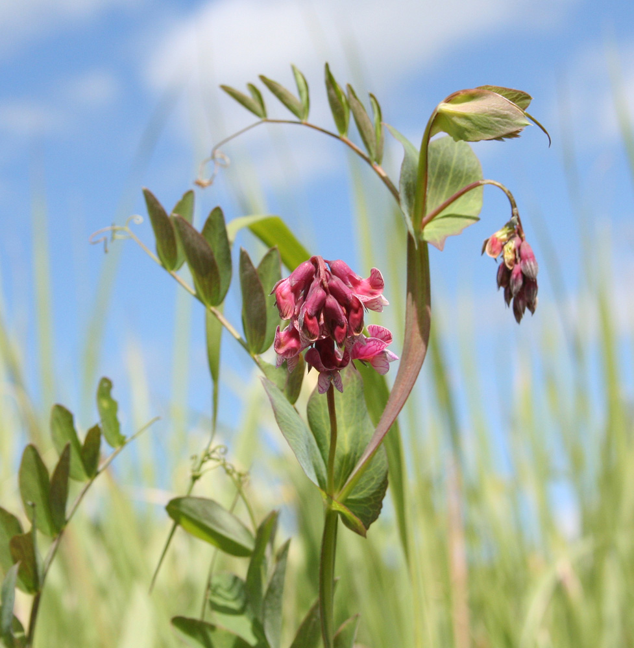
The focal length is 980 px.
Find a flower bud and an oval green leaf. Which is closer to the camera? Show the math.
Flower bud: at (312, 311), depth ≈ 24.7 cm
Oval green leaf: at (447, 184), depth ≈ 31.0 cm
Comparison: 24.7 < 31.0
Closer to the camera: flower bud
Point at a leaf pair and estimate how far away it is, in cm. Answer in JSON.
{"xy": [346, 447], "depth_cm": 28.3}
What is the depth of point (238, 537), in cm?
32.2
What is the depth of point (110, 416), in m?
0.340
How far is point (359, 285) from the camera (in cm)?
26.4
